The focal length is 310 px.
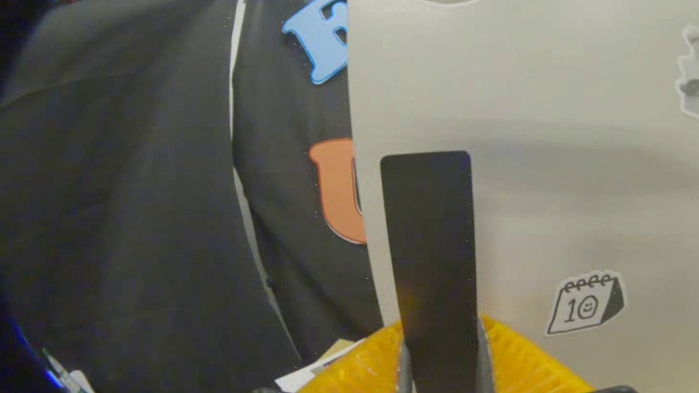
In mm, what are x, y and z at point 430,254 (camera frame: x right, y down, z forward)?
(30, 25, 112)

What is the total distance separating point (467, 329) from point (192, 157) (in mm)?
911

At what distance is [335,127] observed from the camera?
2.576 feet

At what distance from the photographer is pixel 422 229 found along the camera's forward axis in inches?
4.40

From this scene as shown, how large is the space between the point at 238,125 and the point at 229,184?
0.702ft

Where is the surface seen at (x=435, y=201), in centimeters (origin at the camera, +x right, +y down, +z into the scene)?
(3.1, 0.2, 10.9)

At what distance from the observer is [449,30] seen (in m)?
0.121

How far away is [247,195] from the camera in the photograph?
3.141 feet

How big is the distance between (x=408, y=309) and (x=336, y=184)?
2.237 ft

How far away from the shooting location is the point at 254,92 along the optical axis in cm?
89.6

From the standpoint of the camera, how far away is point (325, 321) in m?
0.922

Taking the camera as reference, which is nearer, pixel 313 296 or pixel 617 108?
pixel 617 108

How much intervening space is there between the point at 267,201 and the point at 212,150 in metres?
0.253

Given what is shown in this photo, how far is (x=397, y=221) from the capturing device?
11.4 centimetres

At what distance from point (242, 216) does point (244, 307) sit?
0.333 m

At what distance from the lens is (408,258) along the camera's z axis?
11.5 centimetres

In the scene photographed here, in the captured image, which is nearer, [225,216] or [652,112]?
[652,112]

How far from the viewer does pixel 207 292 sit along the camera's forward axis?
82.4 centimetres

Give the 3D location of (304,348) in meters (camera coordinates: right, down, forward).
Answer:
(-0.206, 0.632, 1.013)

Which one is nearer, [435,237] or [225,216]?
[435,237]

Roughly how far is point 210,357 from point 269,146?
0.773 meters
